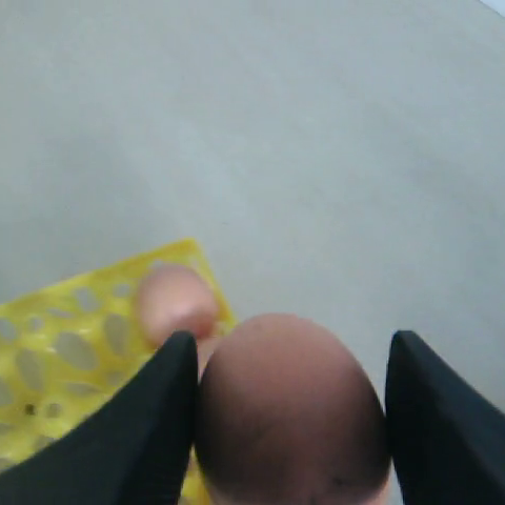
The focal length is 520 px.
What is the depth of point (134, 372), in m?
0.27
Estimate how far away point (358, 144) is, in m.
0.43
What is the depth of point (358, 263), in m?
0.36
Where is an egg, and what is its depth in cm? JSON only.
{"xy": [289, 428], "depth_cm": 9.6}
